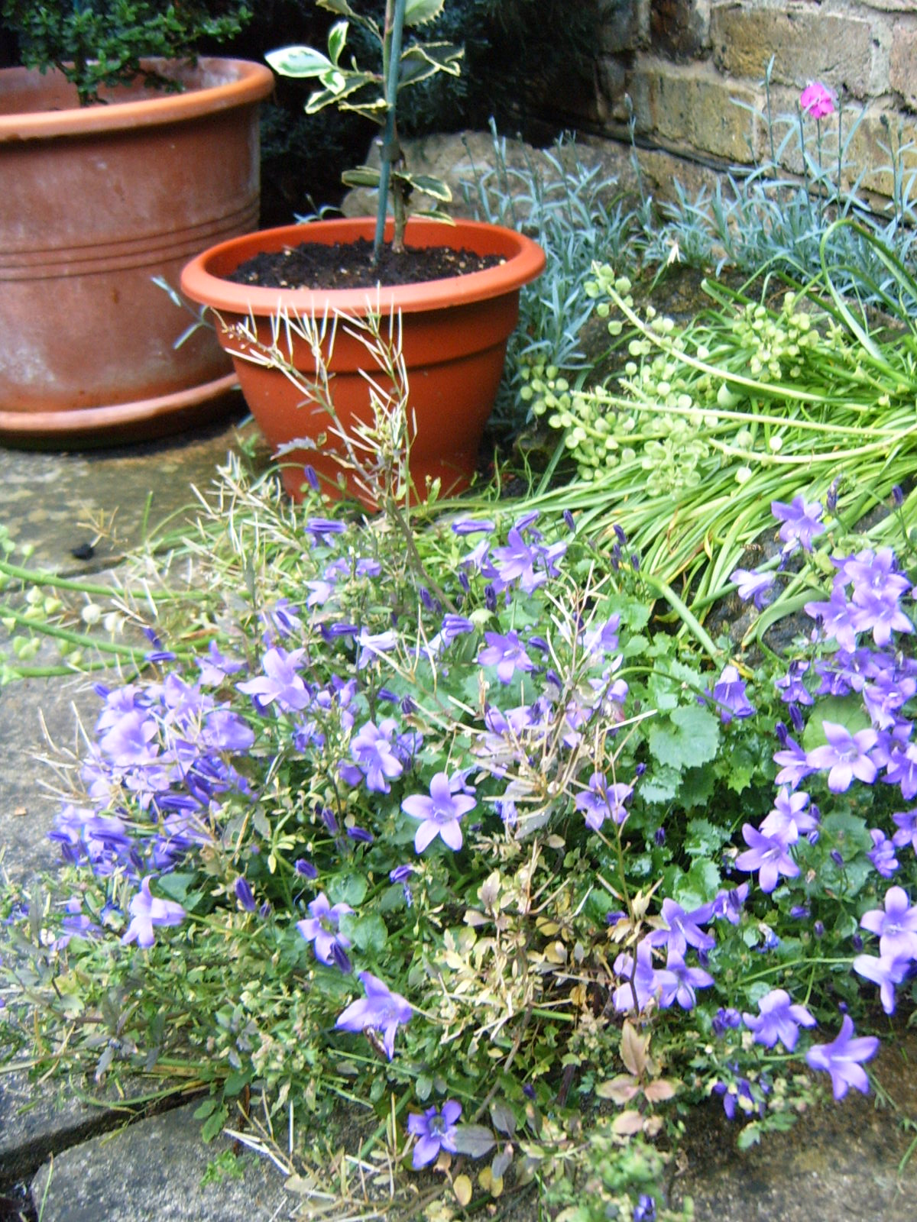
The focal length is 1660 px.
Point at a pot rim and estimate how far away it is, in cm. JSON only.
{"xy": [374, 297], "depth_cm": 135.3}
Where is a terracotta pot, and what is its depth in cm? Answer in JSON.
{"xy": [428, 342], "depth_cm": 140.2}
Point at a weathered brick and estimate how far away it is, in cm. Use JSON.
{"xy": [695, 108], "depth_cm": 170.7}
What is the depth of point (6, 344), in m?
1.663
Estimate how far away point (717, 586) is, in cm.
118.4
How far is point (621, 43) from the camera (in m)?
1.796
